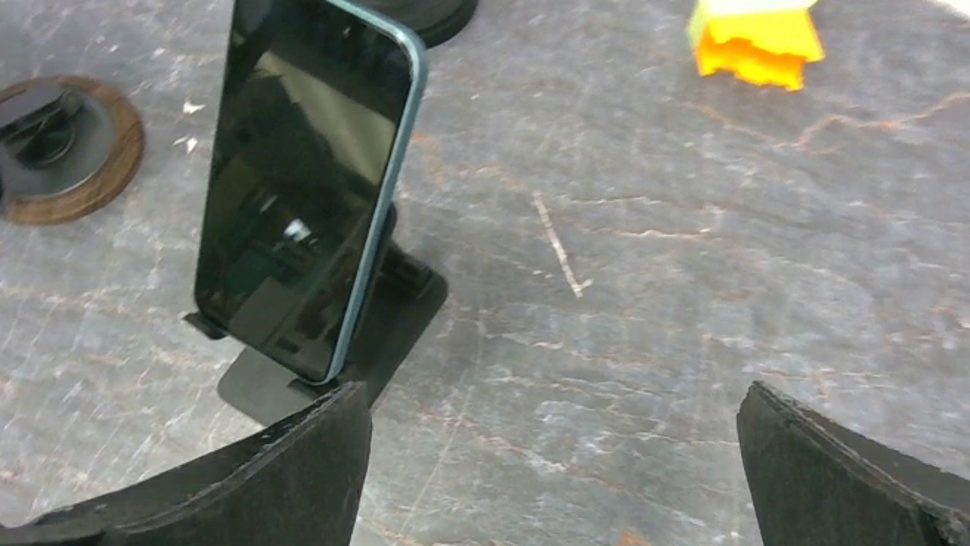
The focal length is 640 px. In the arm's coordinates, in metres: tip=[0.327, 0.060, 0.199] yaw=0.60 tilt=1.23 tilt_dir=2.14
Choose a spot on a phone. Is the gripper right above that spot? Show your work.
Phone: at (307, 173)
Spot straight below the gripper: (518, 479)
Offset right in the image ≈ -0.083 m
Offset up in the image ≈ 0.091 m
Image right, in the arm's axes = (cos(yaw), sin(yaw)) = (cos(0.60), sin(0.60)) = (0.825, 0.565)
Image up, in the arm's axes = (-sin(yaw), cos(yaw)) = (-0.565, 0.825)
Move = offset right × image right + offset up × image up = -0.083 × (0.825, 0.565) + 0.091 × (-0.565, 0.825) = (-0.120, 0.028) m
New position = tip + move = (0.327, 0.060) + (-0.120, 0.028) = (0.207, 0.088) m
Distance to move = √((-0.120)² + 0.028²) = 0.123 m
Lined up (within 0.02 m)? 0.123 ≥ 0.02, so no
